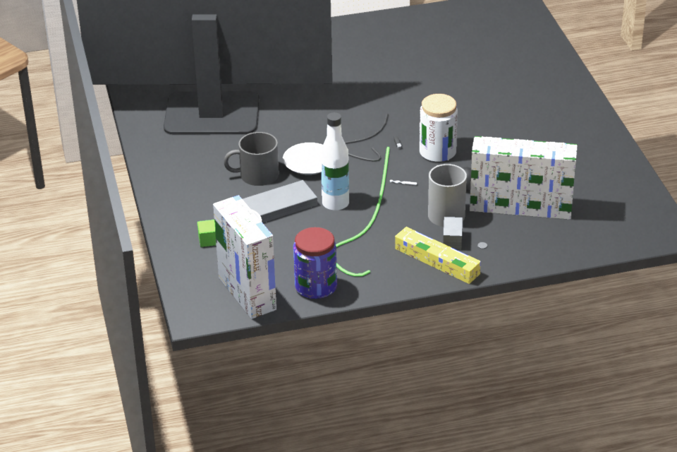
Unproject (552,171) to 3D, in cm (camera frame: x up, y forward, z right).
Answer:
(11.8, 370.6, 46.0)

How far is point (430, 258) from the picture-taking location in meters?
3.650

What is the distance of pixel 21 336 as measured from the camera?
4.677m

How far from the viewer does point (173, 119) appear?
160.81 inches

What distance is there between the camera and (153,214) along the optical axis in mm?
3816

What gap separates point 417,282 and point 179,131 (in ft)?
2.520

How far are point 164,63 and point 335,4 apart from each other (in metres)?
1.848

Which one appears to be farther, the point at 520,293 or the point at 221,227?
the point at 520,293

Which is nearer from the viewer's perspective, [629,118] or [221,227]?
[221,227]

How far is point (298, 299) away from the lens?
3.582 m

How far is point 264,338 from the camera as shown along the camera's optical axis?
4.655 metres

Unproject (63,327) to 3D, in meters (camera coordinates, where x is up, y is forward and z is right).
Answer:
(-0.276, 4.703, -0.751)

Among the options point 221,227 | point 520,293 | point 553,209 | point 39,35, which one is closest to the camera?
point 221,227

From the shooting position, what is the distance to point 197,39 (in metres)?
3.952

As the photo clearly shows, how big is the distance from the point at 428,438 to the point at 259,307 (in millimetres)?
982

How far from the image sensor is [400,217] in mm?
3795

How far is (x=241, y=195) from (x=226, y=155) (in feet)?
0.311
